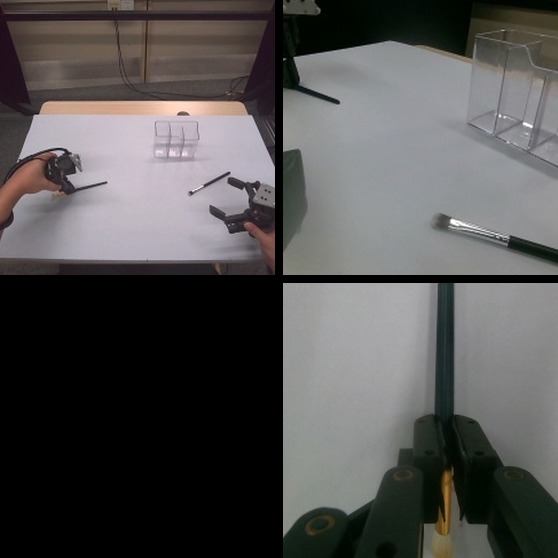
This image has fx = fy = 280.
The camera depth at the brush at (504, 238) is 7 inches.
The camera depth at the spot at (370, 57) is 23 inches.
The camera depth at the spot at (366, 152) is 11 inches.
The camera depth at the spot at (530, 0) is 44 inches.
The camera depth at the spot at (363, 183) is 9 inches.
The camera depth at the spot at (537, 93) is 10 inches.
The spot at (301, 206) is at a depth of 3 inches.
